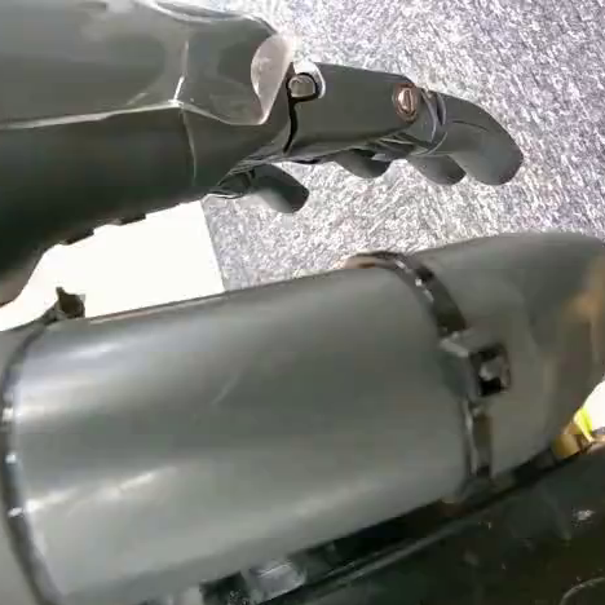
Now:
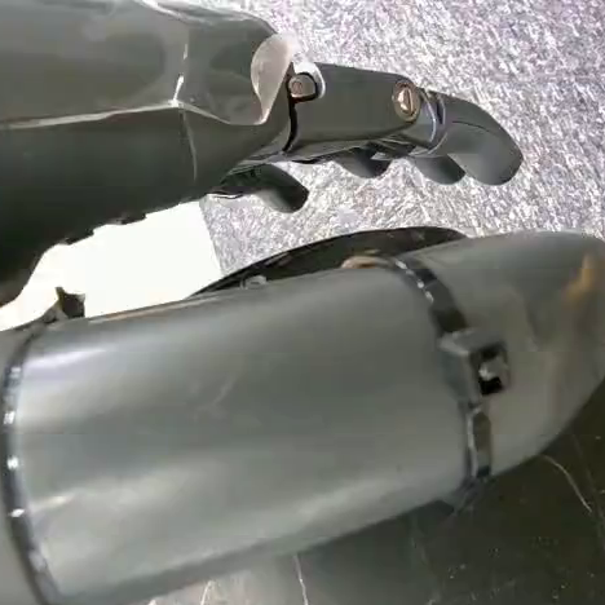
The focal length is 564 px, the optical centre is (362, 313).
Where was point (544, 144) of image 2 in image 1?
[565, 193]
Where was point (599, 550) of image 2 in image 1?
out of view
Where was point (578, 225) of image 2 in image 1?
hidden
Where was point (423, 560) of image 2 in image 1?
out of view
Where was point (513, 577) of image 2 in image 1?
out of view
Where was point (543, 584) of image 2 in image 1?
out of view
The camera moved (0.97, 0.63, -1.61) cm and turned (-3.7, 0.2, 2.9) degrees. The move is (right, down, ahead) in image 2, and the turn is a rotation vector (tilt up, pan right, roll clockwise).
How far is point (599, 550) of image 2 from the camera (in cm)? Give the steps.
In image 1: out of view, so can't triangulate
Depth ~ 8.7 cm
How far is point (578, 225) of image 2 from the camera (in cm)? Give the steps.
In image 1: hidden, so can't triangulate
Depth ~ 58.7 cm
